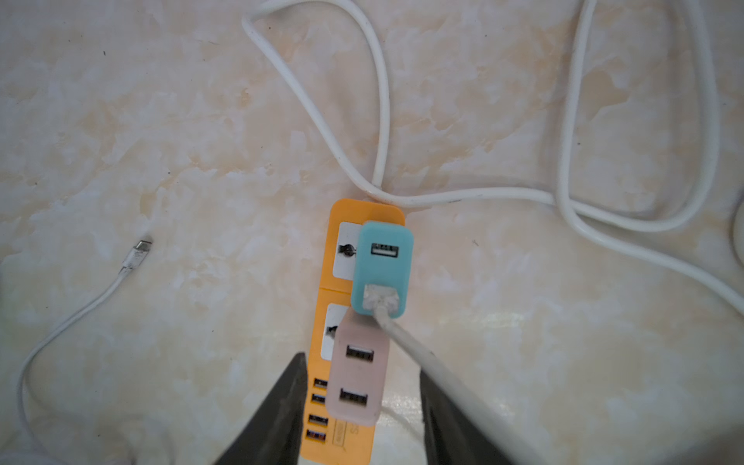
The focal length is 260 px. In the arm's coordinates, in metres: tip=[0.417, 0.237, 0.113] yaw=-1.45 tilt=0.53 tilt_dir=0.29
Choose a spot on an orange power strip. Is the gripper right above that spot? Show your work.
Orange power strip: pixel (337, 443)
Spot straight below the gripper: (370, 343)
Error right in the image: about -0.024 m
Error up in the image: about -0.070 m
Image right, in the arm's axes = (cos(yaw), sin(yaw)) = (cos(-1.45), sin(-1.45)) = (0.121, -0.993)
Image up, in the arm's axes = (-sin(yaw), cos(yaw)) = (0.993, 0.121)
Move = error right * image right + error up * image up = -0.024 * (0.121, -0.993) + (-0.070) * (0.993, 0.121) = (-0.072, 0.015) m
Goal = tip + move = (0.417, 0.237) + (-0.072, 0.015) = (0.345, 0.252) m
Length of the move = sqrt((-0.072)^2 + 0.015^2) = 0.074 m
Lined up (within 0.02 m)? 0.074 >= 0.02, so no
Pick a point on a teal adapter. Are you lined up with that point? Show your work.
Teal adapter: pixel (386, 239)
Spot straight below the gripper: (370, 343)
Error right in the image: about 0.006 m
Error up in the image: about 0.045 m
Image right, in the arm's axes = (cos(yaw), sin(yaw)) = (cos(-1.45), sin(-1.45)) = (0.121, -0.993)
Image up, in the arm's axes = (-sin(yaw), cos(yaw)) = (0.993, 0.121)
Move = error right * image right + error up * image up = 0.006 * (0.121, -0.993) + 0.045 * (0.993, 0.121) = (0.045, -0.001) m
Goal = tip + move = (0.417, 0.237) + (0.045, -0.001) = (0.462, 0.236) m
Length of the move = sqrt(0.045^2 + (-0.001)^2) = 0.045 m
Lined up (within 0.02 m)? 0.045 >= 0.02, so no
